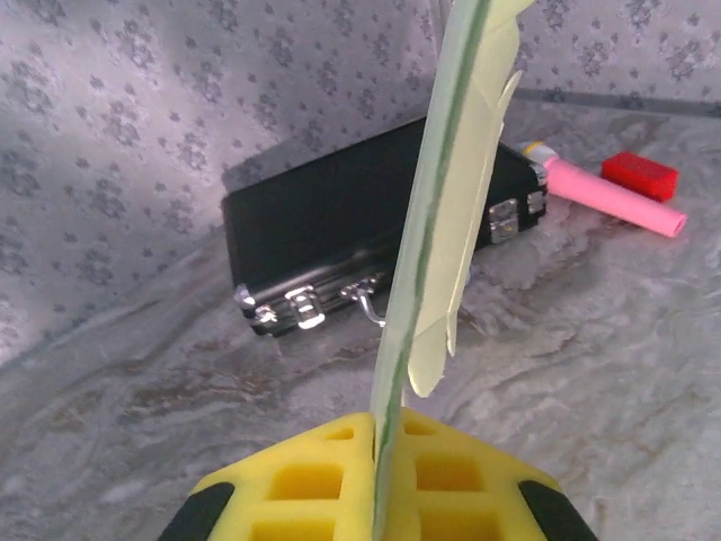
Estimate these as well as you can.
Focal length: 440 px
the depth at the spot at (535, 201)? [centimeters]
Around 40.2 centimeters.
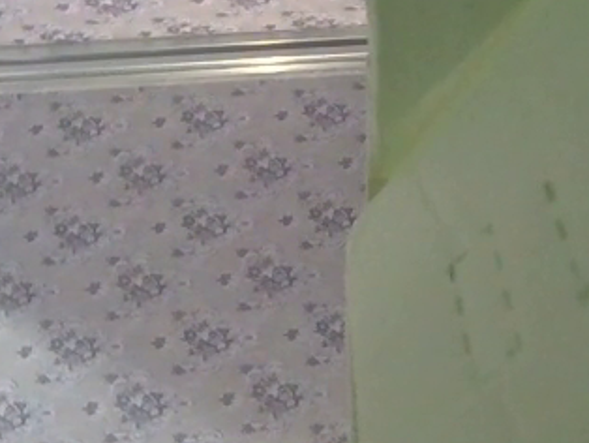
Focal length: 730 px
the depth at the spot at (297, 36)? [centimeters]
Around 77.9 centimeters.
